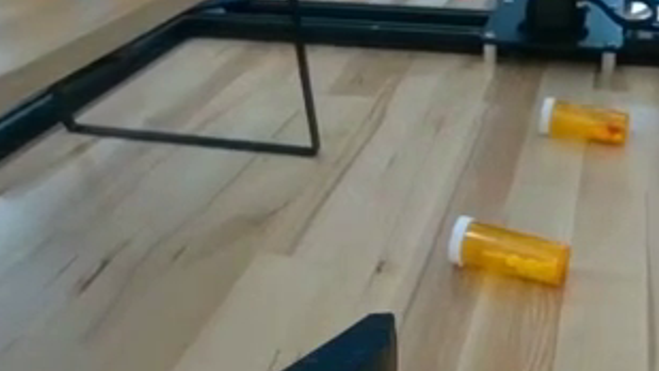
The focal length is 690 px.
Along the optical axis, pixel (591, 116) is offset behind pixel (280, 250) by seven centimetres.
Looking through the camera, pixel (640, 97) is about fifty-four centimetres away.
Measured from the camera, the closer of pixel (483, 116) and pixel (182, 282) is pixel (182, 282).
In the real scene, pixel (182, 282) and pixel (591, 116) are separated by thirty centimetres, point to point.
